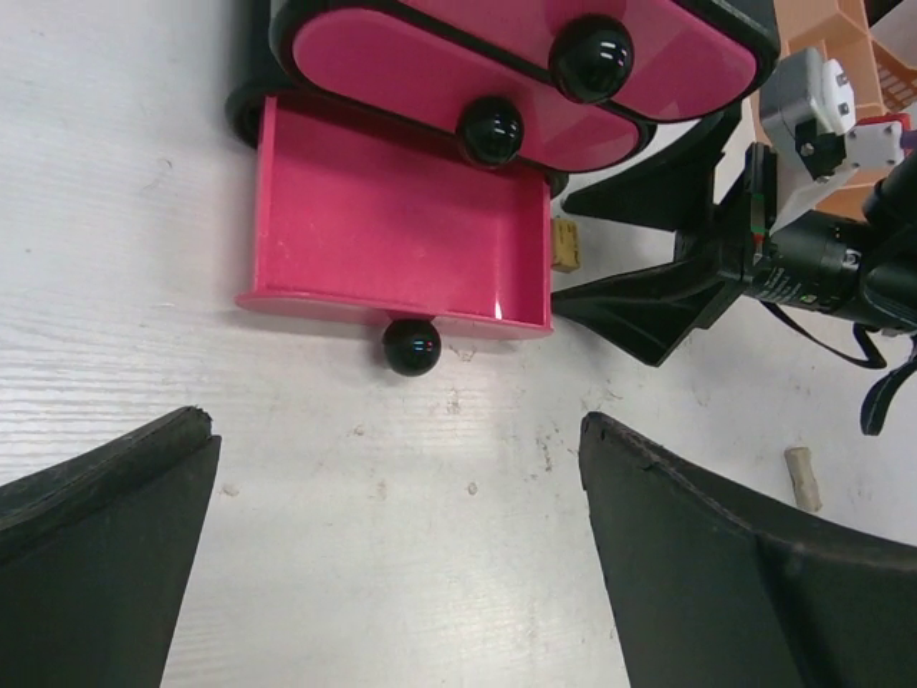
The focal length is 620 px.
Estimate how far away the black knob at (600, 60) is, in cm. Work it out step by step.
Real size ≈ 2.9 cm
Endpoints: (549, 60), (632, 60)
Size in pixels = 632 - 549 = 83 px
Distance = focal length × real size / size in pixels = 620 × 2.9 / 83 = 21.7 cm
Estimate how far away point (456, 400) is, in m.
0.355
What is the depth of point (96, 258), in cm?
26.5
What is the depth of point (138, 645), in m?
0.109
